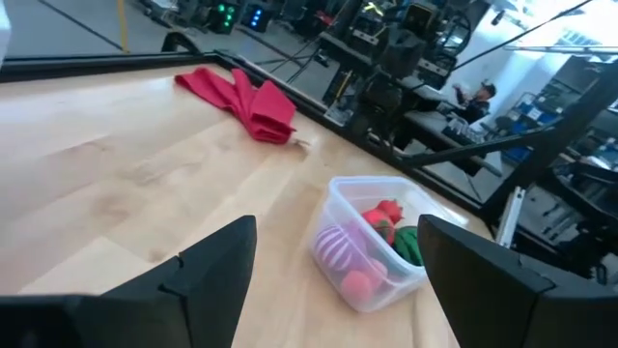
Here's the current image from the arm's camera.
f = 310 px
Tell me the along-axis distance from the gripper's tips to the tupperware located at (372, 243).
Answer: 0.137 m
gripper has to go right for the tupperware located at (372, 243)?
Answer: yes
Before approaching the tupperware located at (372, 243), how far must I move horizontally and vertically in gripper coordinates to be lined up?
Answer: 0.042 m to the right, 0.091 m down
